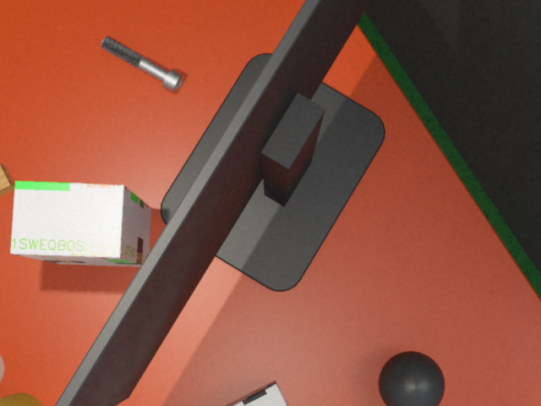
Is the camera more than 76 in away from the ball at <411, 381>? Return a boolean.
false

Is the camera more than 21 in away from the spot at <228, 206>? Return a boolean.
true

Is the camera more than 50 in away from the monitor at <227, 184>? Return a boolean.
false

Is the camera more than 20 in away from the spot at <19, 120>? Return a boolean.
true

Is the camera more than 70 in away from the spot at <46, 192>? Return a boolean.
false

